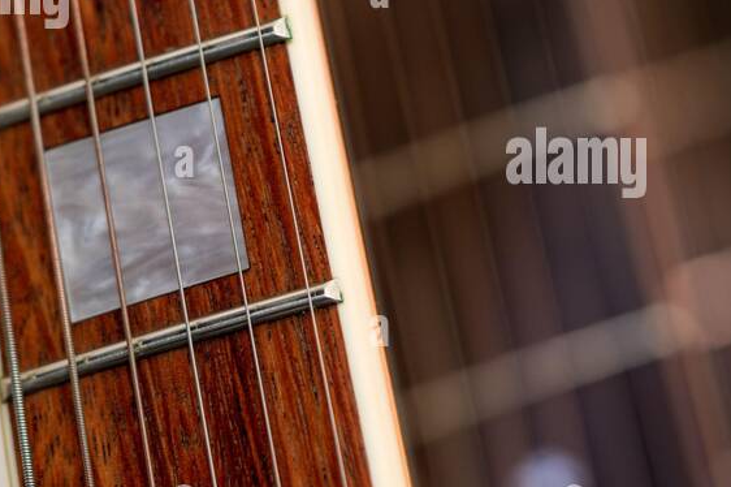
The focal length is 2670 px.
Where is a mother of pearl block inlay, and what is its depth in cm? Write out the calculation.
Position in the image: (146, 210)
Endpoints: (66, 283), (226, 136)
Apparent size = √((226 − 66)² + (283 − 136)²) = 217 px
Real size ≈ 3.0 cm
Distance from the camera = focal length × real size ÷ apparent size = 2670 × 3.0 ÷ 217 = 36.9 cm
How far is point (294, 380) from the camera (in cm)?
36.2
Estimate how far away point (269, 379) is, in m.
0.36
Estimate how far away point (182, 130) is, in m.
0.37
